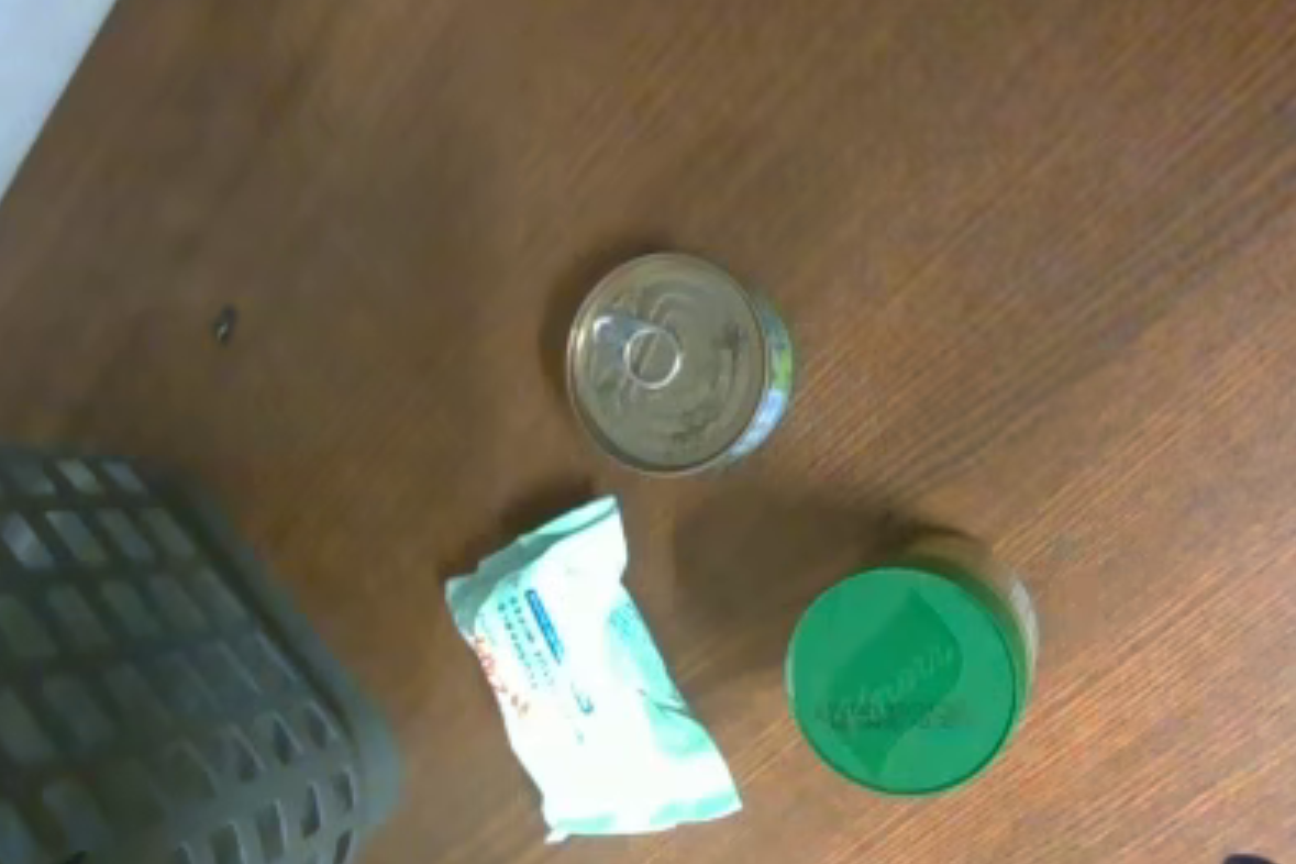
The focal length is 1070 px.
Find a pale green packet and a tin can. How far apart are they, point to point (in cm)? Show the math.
Pale green packet: at (605, 737), depth ≈ 38.4 cm
Tin can: at (680, 344), depth ≈ 36.7 cm
Offset across the image ≈ 14.0 cm
Depth offset = 38.4 - 36.7 = 1.7 cm
Total distance = sqrt(offset across the image^2 + depth offset^2) = sqrt(14.0^2 + 1.7^2) = 14.1 cm
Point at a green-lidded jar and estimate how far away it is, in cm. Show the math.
Location: (915, 638)
Opposite edges: (867, 571), (974, 775)
Size in the image = sqrt((974 - 867)^2 + (775 - 571)^2) = 230 px
Physical size ≈ 6.3 cm
Depth = focal length * physical size / size in the image = 1070 * 6.3 / 230 = 29.3 cm
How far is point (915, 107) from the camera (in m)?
0.360
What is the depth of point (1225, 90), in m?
0.326
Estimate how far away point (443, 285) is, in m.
0.436
